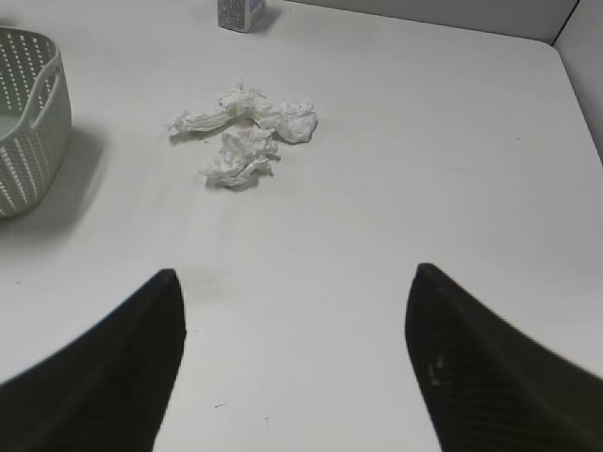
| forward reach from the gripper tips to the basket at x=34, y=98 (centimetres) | 24.3 |
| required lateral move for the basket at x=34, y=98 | left |
